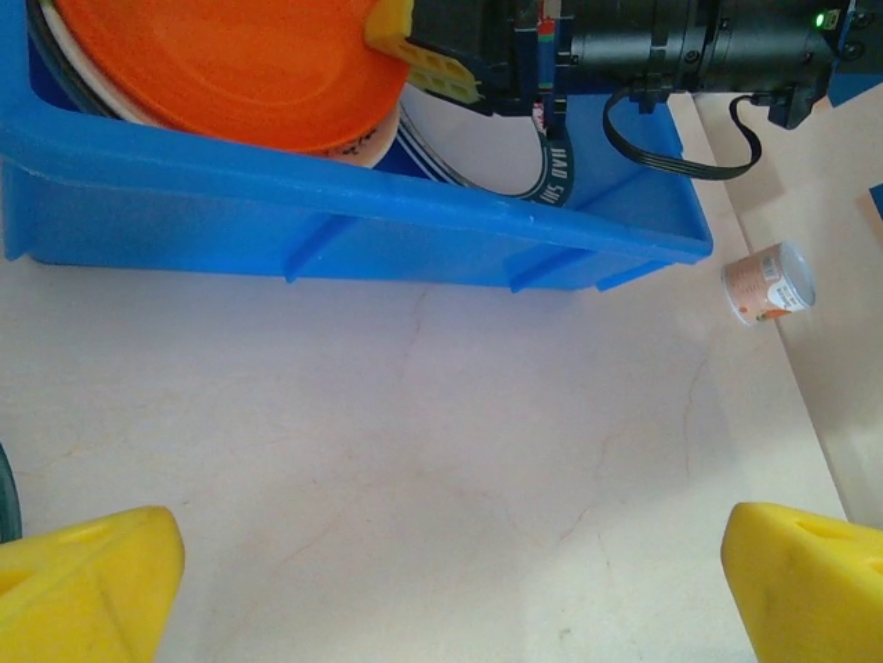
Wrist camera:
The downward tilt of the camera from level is 47 degrees.
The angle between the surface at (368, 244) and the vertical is 5 degrees.
